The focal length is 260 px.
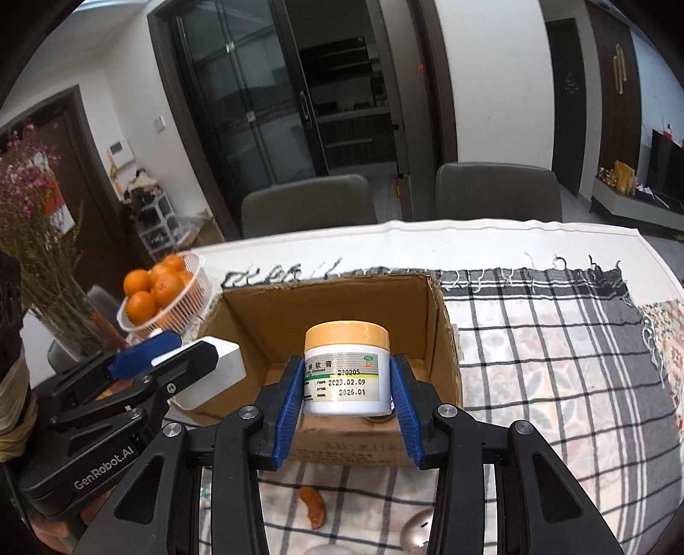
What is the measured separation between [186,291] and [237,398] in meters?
0.275

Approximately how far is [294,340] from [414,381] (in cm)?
24.3

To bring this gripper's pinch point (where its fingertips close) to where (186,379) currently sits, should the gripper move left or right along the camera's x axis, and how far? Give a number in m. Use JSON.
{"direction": "left", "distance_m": 0.079}

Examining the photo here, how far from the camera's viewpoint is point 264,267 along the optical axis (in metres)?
0.567

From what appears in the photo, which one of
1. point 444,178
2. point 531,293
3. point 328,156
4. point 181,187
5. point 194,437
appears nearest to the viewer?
point 194,437

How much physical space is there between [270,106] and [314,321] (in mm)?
1428

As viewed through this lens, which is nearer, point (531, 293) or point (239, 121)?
point (531, 293)

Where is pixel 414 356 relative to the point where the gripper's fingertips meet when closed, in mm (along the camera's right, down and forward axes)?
(86, 42, 192)

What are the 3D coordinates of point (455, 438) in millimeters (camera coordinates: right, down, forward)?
(32, 42, 63)

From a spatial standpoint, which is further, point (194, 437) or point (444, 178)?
point (444, 178)

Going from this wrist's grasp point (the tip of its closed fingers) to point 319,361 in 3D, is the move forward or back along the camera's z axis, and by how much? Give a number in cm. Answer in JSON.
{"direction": "back", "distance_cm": 2.5}

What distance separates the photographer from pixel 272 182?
151.2cm

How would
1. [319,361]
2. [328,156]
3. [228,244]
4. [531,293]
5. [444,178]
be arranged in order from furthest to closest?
[328,156] > [228,244] > [444,178] > [531,293] > [319,361]

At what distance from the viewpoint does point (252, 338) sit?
12.78 inches

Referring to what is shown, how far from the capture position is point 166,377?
99 millimetres

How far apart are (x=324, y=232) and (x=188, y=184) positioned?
140.8cm

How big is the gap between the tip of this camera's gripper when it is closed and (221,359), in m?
0.074

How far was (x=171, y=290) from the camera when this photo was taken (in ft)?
1.366

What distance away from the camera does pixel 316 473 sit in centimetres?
24.9

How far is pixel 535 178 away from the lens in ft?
1.656

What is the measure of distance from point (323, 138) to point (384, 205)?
1.470 metres

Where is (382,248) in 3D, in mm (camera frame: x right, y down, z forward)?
(74, -93, 530)

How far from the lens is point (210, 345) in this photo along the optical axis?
13.0 centimetres

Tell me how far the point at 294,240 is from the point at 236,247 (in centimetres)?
17.9

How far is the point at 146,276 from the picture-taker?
506 millimetres

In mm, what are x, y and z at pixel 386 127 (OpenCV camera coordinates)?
(485, -1992, 2677)

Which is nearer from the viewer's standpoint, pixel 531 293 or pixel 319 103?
pixel 531 293
